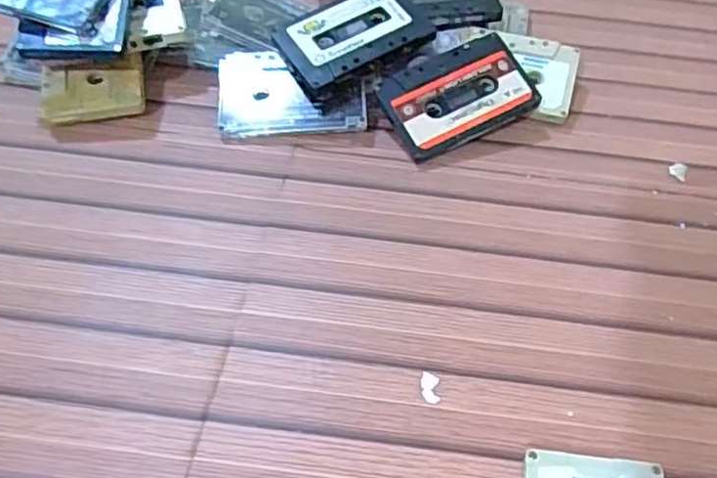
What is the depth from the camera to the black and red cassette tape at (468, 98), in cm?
43.0
